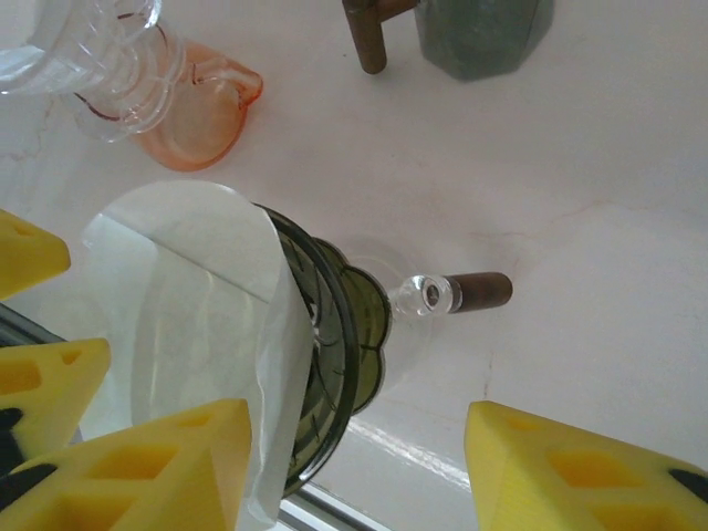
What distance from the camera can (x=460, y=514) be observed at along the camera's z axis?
297mm

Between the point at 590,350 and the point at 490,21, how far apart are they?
235 mm

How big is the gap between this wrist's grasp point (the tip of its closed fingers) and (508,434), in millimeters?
33

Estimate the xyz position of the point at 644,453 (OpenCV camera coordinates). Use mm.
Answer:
(46, 30, 68)

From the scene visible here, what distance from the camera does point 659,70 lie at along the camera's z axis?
0.912 ft

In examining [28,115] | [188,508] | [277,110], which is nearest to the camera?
[188,508]

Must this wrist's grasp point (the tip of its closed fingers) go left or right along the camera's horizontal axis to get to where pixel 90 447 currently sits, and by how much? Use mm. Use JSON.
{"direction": "left", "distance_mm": 43}

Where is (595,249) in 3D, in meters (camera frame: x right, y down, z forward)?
(0.160, -0.011, 0.283)

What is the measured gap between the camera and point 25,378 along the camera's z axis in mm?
122

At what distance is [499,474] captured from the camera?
0.074 m

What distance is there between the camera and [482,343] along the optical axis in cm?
30.0

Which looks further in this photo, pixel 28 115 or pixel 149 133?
pixel 28 115

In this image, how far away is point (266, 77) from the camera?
35.9 centimetres

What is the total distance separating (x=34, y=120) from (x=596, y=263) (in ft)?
1.710

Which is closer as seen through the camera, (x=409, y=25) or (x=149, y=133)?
(x=149, y=133)

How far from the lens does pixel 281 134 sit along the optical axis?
1.155 feet

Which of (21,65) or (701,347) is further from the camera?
(701,347)

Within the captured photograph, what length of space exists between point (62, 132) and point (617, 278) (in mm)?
495

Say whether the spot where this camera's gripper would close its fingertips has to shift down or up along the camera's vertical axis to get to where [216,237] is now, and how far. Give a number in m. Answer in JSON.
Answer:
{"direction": "up", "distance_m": 0.043}

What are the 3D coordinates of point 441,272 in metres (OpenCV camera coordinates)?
(0.064, 0.005, 0.310)

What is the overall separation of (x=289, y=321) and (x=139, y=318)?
0.200 feet

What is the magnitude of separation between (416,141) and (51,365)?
267mm

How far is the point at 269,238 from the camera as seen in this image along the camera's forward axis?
13.8cm

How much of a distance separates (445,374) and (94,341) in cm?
23.0

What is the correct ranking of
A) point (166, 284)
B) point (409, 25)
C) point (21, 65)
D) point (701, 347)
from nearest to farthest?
point (166, 284) < point (21, 65) < point (701, 347) < point (409, 25)

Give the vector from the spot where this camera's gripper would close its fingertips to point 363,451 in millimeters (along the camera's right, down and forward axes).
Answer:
(7, 104, 225)

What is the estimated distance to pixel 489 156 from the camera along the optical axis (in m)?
0.305
